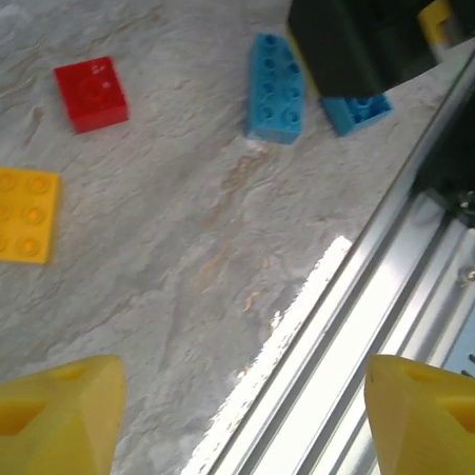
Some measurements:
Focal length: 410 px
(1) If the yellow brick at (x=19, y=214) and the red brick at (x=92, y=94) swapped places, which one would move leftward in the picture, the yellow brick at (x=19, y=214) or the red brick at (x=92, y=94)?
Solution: the red brick
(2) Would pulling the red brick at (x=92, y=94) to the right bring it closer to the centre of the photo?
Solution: yes
